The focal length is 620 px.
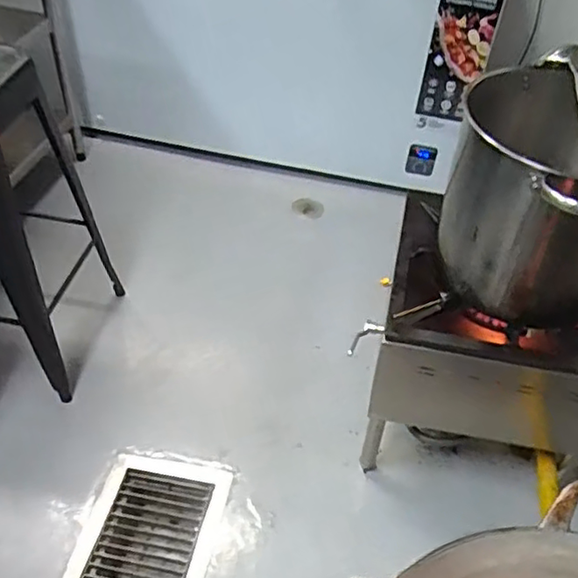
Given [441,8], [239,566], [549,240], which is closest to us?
[549,240]

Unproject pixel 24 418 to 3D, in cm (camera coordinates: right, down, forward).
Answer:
(-70.8, 35.1, 171.1)

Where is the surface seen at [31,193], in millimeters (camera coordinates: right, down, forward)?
(-724, -267, 1856)

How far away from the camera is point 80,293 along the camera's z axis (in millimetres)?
1934

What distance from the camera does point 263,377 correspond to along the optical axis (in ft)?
5.602

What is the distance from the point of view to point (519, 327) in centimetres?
119.0

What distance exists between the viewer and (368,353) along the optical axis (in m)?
1.690

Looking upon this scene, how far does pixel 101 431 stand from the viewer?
5.502 ft

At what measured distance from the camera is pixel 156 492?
1501mm

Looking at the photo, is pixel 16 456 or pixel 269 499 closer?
pixel 269 499

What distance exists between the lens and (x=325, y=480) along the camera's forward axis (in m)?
1.504

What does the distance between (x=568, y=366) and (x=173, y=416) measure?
103.7cm

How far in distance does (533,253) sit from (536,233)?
0.041m

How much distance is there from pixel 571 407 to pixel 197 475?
0.889 m

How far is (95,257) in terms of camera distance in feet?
6.020

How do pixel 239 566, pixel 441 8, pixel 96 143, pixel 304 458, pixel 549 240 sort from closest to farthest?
pixel 549 240, pixel 239 566, pixel 304 458, pixel 441 8, pixel 96 143

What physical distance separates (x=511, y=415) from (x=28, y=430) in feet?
4.072

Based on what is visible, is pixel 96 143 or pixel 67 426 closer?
pixel 67 426

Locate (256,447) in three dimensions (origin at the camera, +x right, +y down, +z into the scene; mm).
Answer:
(-83, 408, 1582)

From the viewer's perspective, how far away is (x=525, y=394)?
48.44 inches

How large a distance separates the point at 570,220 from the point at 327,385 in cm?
82.6

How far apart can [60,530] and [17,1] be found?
80.85 inches

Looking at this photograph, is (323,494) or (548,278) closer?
(548,278)
